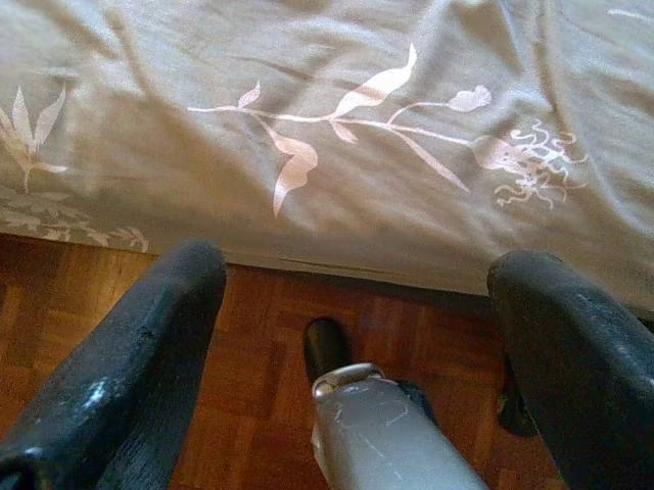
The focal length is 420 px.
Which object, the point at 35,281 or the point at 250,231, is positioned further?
the point at 35,281

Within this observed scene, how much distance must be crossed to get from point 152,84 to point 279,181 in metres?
0.101

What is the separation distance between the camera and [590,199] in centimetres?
26.1

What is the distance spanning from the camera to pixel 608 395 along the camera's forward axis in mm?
62

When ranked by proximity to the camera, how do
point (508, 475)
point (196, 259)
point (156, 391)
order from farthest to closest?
point (508, 475) > point (196, 259) > point (156, 391)

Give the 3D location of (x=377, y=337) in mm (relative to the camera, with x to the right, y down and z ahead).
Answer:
(81, 157, 692)

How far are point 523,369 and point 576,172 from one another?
217 mm

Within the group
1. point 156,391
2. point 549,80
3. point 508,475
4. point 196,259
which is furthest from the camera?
point 508,475

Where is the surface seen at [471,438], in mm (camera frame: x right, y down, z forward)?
(239, 328, 689)

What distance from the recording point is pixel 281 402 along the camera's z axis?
0.683 meters

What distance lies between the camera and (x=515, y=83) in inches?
10.38

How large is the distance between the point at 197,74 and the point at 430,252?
0.638ft

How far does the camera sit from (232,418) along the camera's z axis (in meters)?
0.682

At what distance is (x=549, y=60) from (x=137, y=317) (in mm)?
294

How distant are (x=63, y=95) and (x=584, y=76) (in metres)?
0.338

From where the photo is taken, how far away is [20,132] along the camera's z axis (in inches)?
10.82

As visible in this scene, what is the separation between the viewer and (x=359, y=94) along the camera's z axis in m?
0.264

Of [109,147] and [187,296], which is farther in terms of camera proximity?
[109,147]

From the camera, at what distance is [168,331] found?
0.067 metres

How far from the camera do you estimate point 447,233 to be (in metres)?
0.274

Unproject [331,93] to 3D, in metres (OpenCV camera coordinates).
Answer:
(0.001, -0.096, 0.265)

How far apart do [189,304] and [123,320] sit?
0.013 m

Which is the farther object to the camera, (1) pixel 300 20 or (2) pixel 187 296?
(1) pixel 300 20
